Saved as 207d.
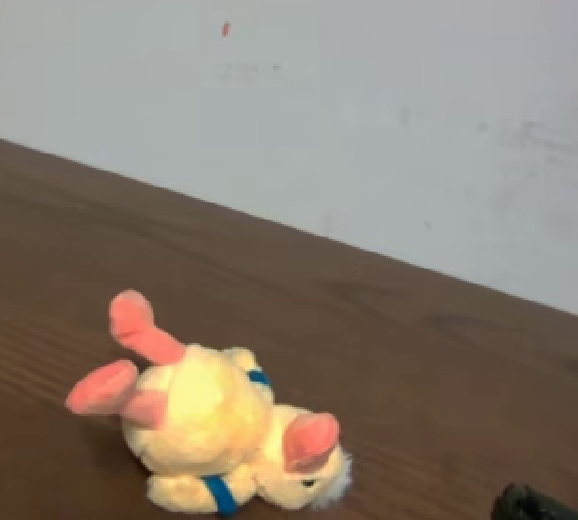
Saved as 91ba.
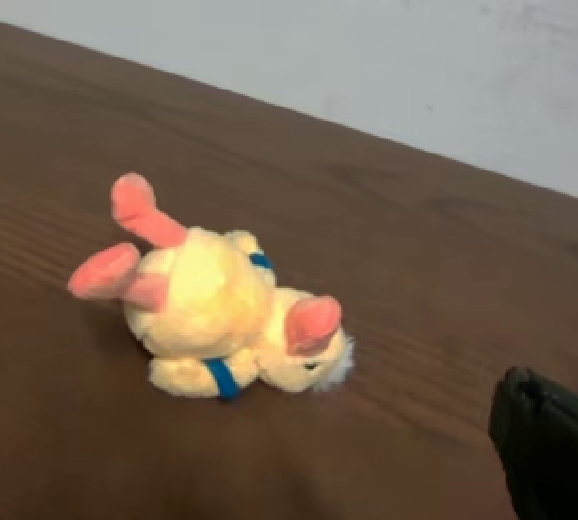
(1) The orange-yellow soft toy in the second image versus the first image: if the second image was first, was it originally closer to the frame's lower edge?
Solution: no
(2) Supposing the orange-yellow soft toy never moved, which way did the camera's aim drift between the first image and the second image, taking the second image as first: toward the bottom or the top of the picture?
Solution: the top
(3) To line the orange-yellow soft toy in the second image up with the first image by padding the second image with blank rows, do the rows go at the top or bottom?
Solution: top
